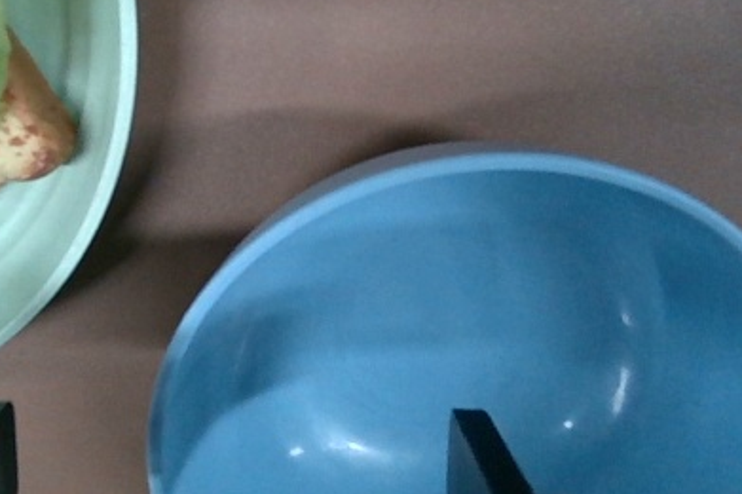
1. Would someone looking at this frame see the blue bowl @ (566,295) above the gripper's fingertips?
yes
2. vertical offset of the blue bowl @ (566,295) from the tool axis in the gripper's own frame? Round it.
up: 3 cm
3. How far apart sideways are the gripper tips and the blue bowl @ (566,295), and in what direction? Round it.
right: 8 cm
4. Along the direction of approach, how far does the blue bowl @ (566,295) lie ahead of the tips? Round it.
about 2 cm
